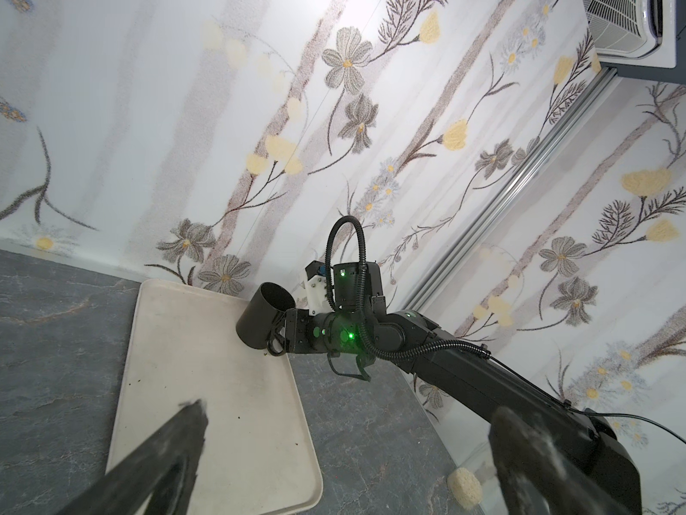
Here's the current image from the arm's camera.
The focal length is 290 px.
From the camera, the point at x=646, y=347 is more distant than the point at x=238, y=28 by 14 centimetres.
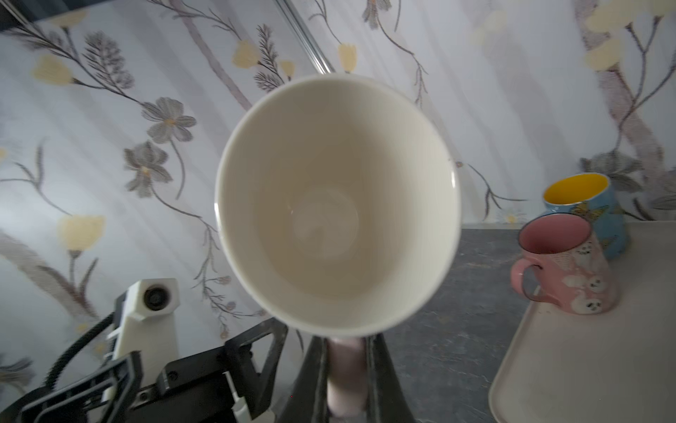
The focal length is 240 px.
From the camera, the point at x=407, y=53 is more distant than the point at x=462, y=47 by 9 centimetres.
